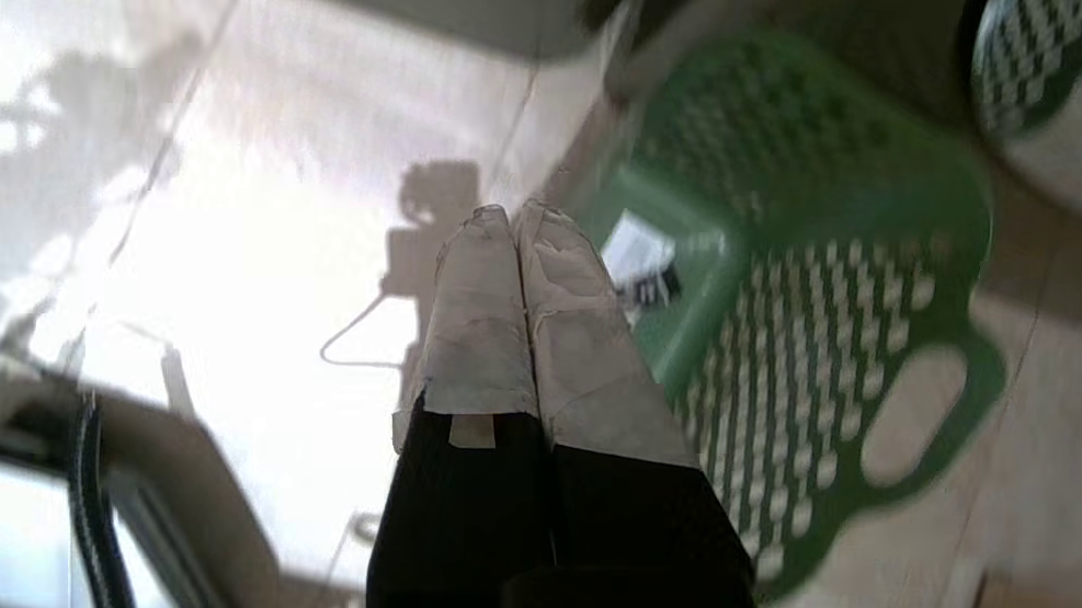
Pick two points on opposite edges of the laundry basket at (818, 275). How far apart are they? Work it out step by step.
Real size ≈ 34.0 cm
Endpoints: (710, 48), (919, 488)
Size in pixels = √((919 - 710)² + (488 - 48)²) = 487 px
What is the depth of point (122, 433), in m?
0.742
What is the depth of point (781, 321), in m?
0.686
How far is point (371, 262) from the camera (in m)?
0.780
